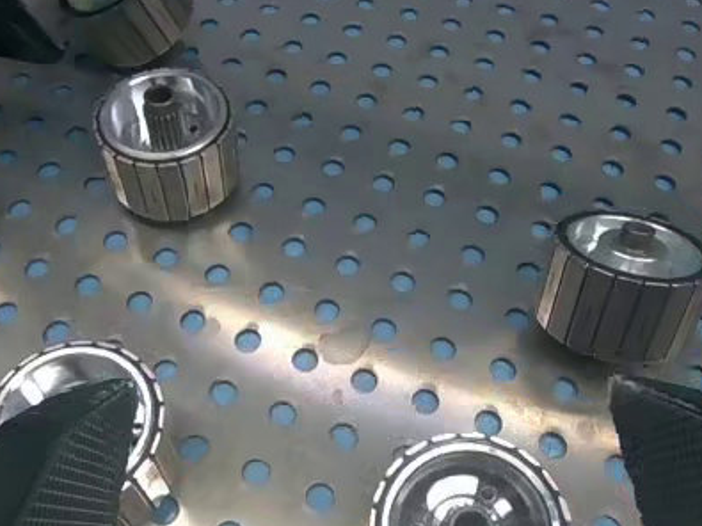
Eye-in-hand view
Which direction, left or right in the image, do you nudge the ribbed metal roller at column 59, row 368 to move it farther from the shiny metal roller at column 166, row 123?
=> Left.
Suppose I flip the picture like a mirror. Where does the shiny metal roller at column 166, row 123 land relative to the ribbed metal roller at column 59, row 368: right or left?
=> Left.
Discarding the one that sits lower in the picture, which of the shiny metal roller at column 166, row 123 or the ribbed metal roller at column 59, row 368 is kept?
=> The shiny metal roller.
